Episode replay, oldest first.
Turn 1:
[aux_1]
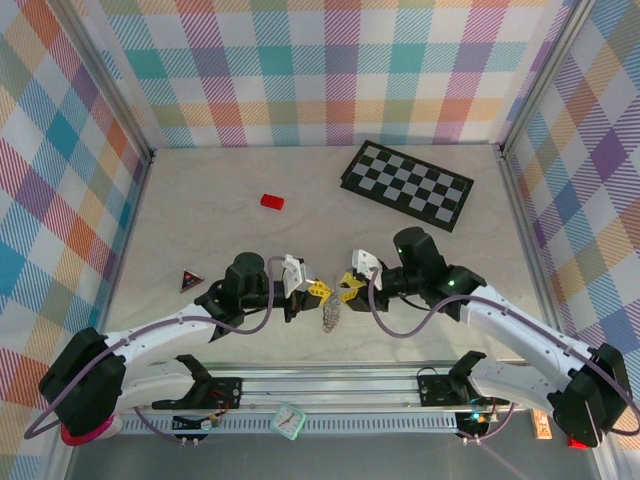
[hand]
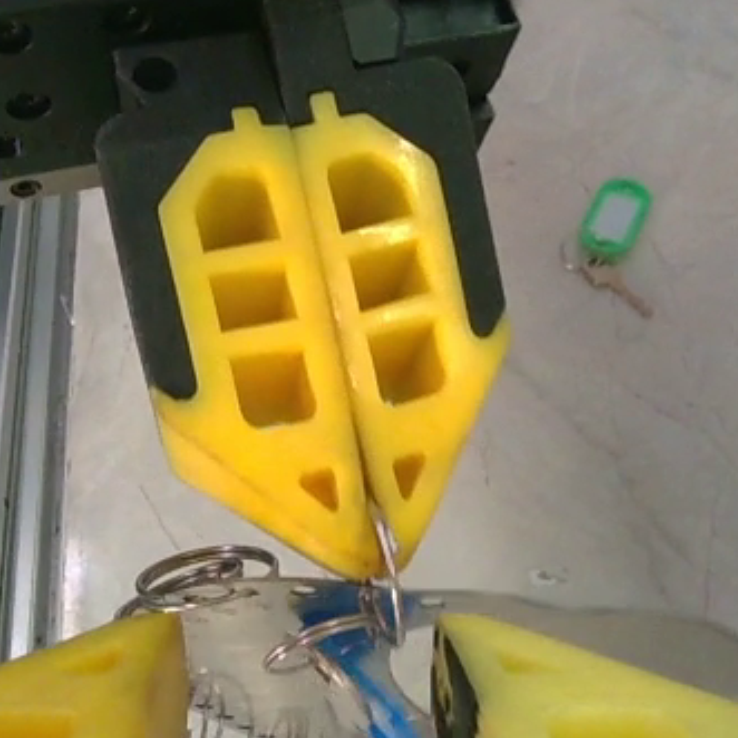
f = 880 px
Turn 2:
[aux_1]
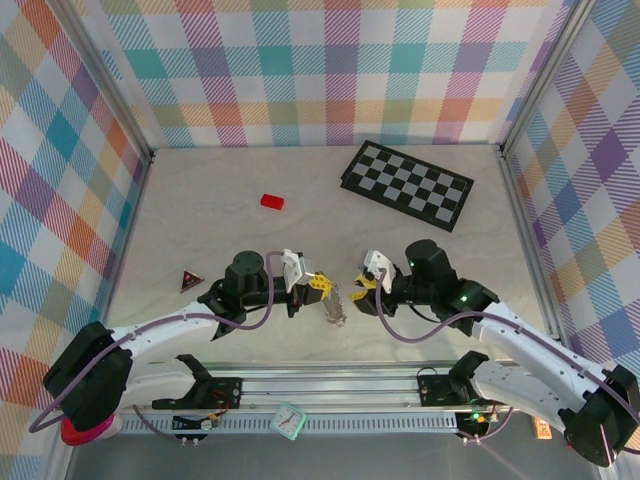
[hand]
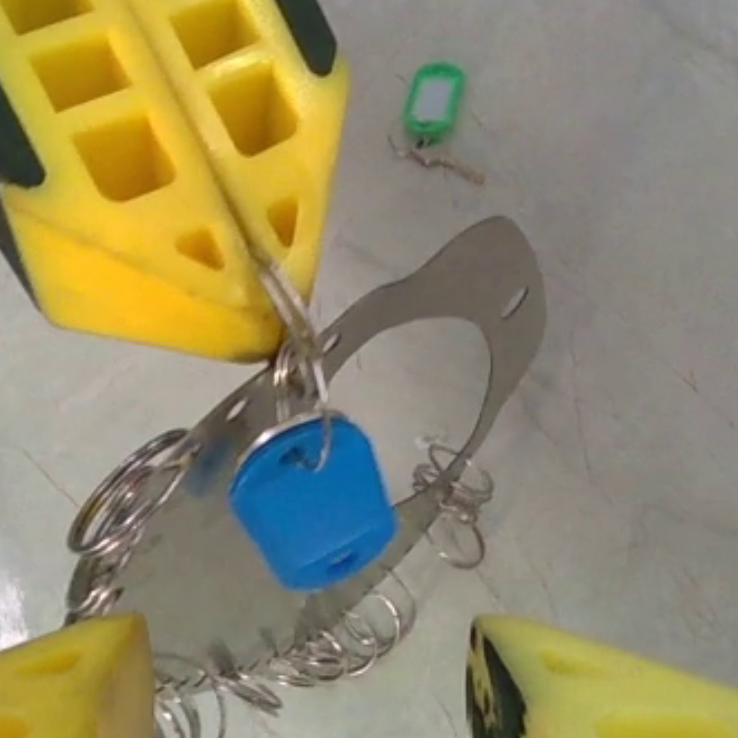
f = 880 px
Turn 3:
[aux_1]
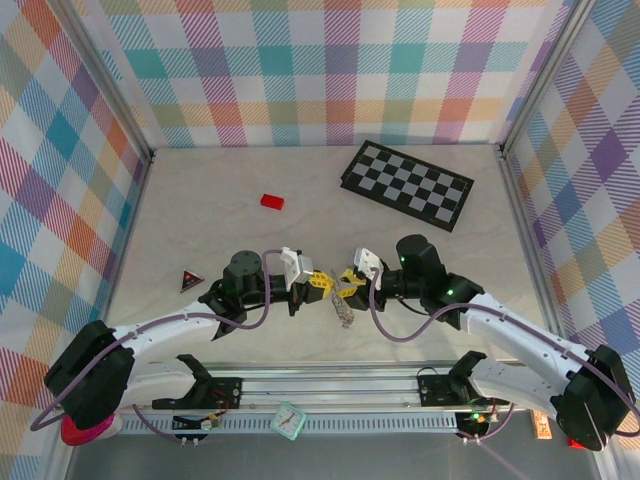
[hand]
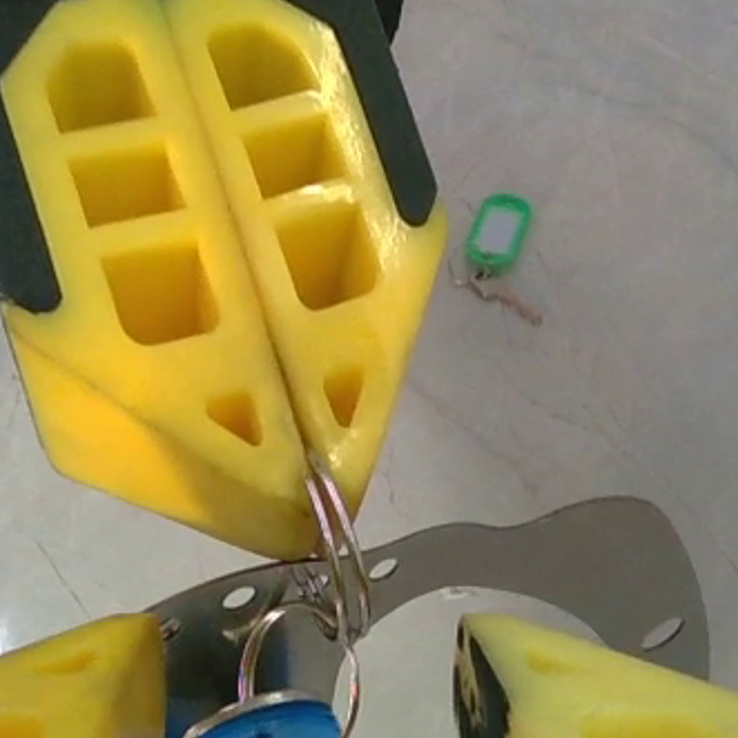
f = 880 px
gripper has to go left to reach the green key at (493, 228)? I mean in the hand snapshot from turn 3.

no

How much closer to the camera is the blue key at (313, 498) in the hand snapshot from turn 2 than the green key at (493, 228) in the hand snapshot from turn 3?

26.0 centimeters

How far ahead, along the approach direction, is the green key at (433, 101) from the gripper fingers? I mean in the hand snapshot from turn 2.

32.0 centimeters

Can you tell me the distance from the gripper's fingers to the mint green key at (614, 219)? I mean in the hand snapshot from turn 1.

31.8 centimeters

